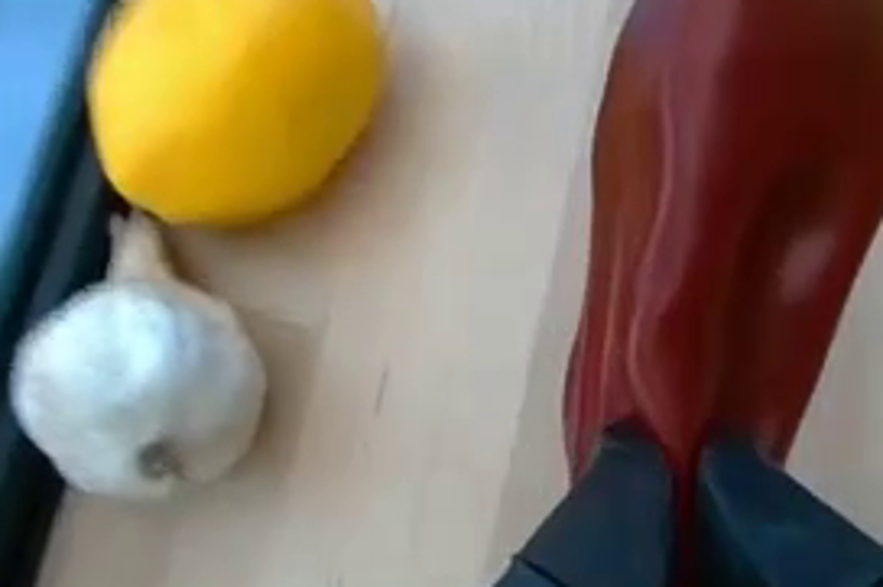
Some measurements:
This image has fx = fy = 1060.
Which way should the gripper drift, right or left, to steer clear of the lemon?

right

Is it wrong to say the lemon isn't to the left of the dark red chili pepper at (754, 108)?

yes

Would the garlic bulb lead if the dark red chili pepper at (754, 108) and the garlic bulb got reeled in toward the camera together?

no

Imagine walking toward the camera from a point far beyond both objects along its line of sight. Which would you reach second, the dark red chili pepper at (754, 108) or the garlic bulb?

the dark red chili pepper

If the picture were mirrored top-to-bottom, would the dark red chili pepper at (754, 108) then sit nearer the bottom edge than the garlic bulb?

yes

For a narrow frame that holds only half the photo, left or right, which half should go in so the garlic bulb is excluded?

right

